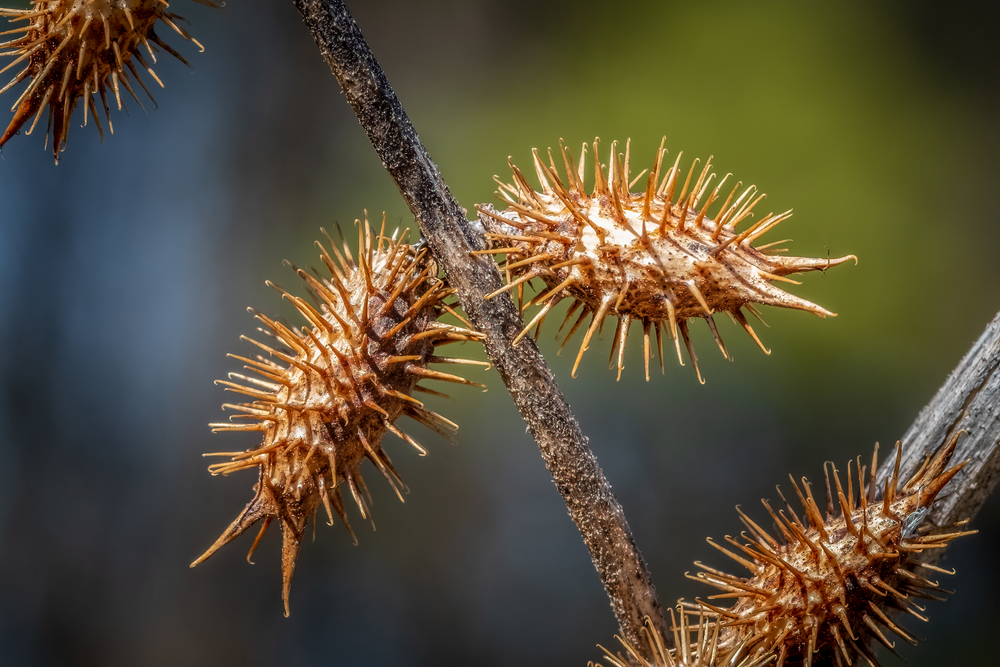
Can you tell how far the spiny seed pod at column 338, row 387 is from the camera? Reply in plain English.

The depth of the spiny seed pod at column 338, row 387 is 57 millimeters.

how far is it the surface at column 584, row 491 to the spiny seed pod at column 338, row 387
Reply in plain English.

The segment joining the surface at column 584, row 491 and the spiny seed pod at column 338, row 387 has a length of 20 millimeters.

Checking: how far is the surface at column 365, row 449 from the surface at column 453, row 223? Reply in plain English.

The 3D distance between the surface at column 365, row 449 and the surface at column 453, row 223 comes to 17 millimeters.

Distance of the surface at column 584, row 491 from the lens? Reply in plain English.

Along the camera's viewing axis, the surface at column 584, row 491 is 65 millimeters out.

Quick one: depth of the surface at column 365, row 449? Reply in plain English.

From the viewpoint of this photo, the surface at column 365, row 449 is 59 millimeters away.

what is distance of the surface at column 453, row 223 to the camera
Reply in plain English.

The camera is separated from the surface at column 453, row 223 by 61 millimeters.

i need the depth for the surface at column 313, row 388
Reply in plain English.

The surface at column 313, row 388 has a depth from the camera of 58 millimeters.

